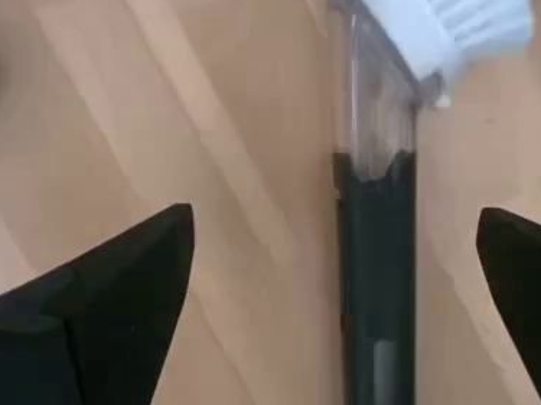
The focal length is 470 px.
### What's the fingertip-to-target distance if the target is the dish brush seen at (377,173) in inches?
2.5 inches

